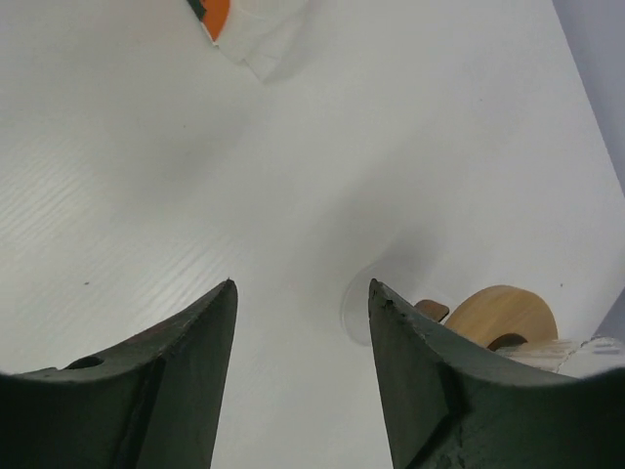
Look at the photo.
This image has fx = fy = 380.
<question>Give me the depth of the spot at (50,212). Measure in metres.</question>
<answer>0.246 m</answer>
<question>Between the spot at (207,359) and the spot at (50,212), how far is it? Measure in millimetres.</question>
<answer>207 mm</answer>
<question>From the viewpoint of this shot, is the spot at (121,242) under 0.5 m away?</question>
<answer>yes</answer>
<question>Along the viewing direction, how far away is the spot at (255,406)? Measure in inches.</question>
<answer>13.2 in</answer>
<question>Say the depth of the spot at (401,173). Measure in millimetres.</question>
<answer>368 mm</answer>
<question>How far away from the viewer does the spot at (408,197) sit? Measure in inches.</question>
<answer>14.8 in</answer>
